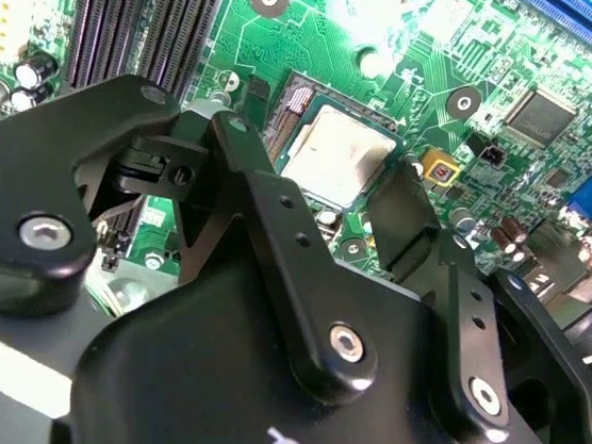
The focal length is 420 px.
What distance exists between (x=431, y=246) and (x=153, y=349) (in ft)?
0.289

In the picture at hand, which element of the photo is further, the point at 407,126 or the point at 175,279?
the point at 175,279

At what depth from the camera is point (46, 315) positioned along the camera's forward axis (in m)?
0.063

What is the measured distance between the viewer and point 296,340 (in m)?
0.068

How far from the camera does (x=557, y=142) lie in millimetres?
157

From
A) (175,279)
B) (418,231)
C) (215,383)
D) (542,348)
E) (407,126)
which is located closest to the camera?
(215,383)

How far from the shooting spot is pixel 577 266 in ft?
0.519

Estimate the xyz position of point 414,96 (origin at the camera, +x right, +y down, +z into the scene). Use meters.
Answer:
(0.041, -0.044, 0.145)

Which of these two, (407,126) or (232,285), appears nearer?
(232,285)

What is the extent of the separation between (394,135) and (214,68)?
0.066m

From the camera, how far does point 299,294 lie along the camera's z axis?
72mm

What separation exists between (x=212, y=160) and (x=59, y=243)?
5.1cm

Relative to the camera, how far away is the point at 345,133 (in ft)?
0.479

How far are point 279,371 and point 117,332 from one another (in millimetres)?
25

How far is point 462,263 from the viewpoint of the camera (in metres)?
0.116

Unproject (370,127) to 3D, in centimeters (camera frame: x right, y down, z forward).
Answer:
(2.6, -3.3, 14.5)

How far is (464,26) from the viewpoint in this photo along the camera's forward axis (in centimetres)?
13.1

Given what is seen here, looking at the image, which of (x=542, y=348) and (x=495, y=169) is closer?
(x=542, y=348)

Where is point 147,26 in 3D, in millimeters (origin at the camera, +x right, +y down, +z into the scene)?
(-46, -61, 129)

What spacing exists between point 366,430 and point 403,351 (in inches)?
0.81

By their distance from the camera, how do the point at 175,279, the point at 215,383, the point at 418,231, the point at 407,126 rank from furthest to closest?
the point at 175,279
the point at 407,126
the point at 418,231
the point at 215,383

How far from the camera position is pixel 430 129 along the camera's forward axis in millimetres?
153
